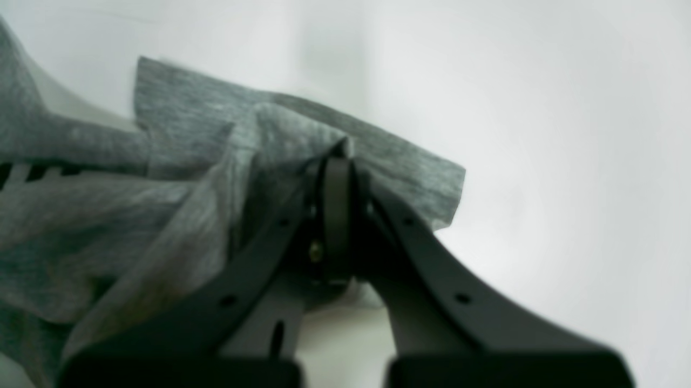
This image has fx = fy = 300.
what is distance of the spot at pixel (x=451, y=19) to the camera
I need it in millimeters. That's 177 millimeters.
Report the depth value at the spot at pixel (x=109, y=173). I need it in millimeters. Around 123 millimeters.
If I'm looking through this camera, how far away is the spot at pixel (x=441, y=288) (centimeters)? Approximately 6.1 centimeters.
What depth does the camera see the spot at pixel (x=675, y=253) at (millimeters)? Roughly 194 millimeters from the viewpoint.
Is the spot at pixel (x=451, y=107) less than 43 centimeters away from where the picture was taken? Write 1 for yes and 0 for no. 1
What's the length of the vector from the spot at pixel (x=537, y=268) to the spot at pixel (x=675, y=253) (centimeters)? Roughly 10.4 centimeters.
